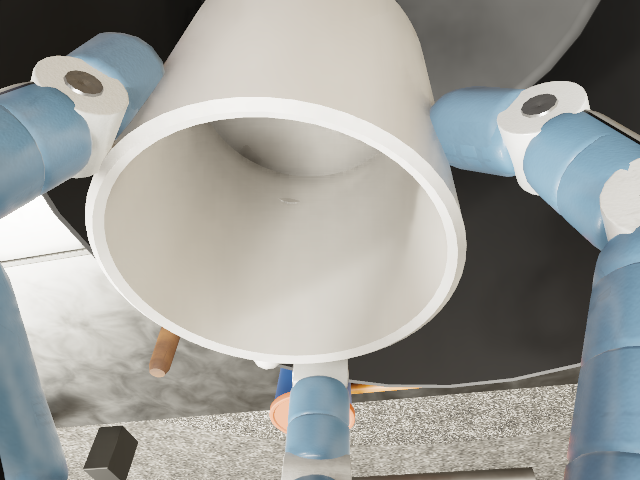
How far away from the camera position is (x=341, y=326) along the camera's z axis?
150mm

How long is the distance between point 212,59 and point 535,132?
6.4 centimetres

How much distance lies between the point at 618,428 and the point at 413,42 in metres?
0.119

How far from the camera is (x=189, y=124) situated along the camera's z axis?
9.4cm

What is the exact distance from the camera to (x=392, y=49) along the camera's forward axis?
0.123 m

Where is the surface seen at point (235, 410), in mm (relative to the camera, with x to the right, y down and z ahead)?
(-146, 294, 889)

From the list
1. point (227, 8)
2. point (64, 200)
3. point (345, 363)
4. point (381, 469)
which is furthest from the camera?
point (381, 469)

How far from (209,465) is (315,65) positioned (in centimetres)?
293.8

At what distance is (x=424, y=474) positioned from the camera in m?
0.827

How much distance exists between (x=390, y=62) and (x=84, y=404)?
951 mm

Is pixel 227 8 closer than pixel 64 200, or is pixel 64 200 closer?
pixel 227 8

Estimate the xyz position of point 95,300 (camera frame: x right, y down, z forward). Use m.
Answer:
(-0.310, 0.084, 0.712)

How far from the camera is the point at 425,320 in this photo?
0.426 ft

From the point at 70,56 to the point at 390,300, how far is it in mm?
96

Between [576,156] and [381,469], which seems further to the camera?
[381,469]

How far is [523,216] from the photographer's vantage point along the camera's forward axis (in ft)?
1.269

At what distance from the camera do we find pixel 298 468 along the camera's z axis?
13.1 cm

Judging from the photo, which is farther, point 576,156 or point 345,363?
point 345,363

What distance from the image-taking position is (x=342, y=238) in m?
0.175

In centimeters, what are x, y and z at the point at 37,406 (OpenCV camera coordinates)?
(-3.1, 1.8, 5.7)

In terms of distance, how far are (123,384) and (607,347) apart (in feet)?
2.941

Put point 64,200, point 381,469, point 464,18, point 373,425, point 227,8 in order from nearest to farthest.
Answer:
point 227,8 < point 64,200 < point 464,18 < point 373,425 < point 381,469

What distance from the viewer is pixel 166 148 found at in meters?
0.153
